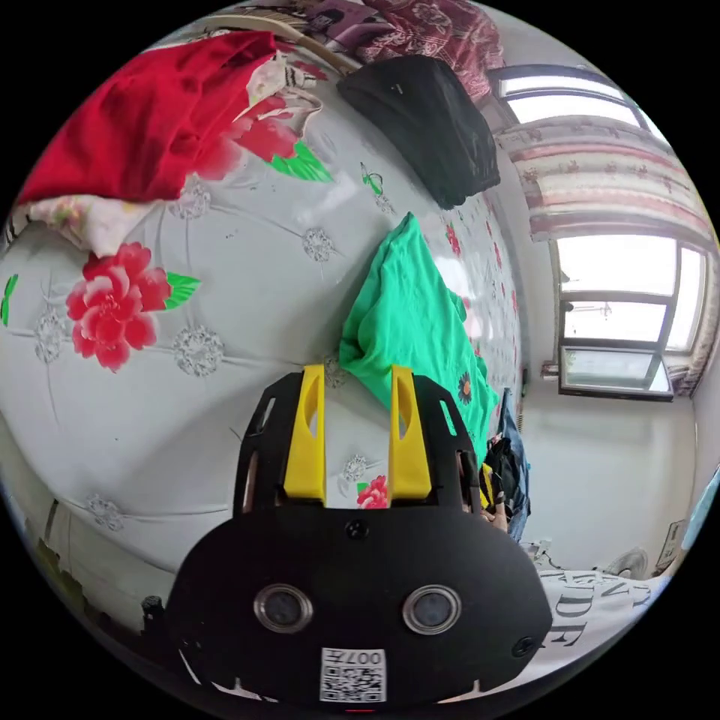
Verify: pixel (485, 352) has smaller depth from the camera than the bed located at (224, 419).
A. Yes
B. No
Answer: B
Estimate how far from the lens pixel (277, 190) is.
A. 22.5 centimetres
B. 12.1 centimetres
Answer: B
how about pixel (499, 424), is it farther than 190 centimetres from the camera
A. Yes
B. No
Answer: B
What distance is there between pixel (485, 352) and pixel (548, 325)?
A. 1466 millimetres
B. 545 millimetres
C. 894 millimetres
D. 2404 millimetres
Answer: A
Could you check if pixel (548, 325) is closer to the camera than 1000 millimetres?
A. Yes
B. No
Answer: B
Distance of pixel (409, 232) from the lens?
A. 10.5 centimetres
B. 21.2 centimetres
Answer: B
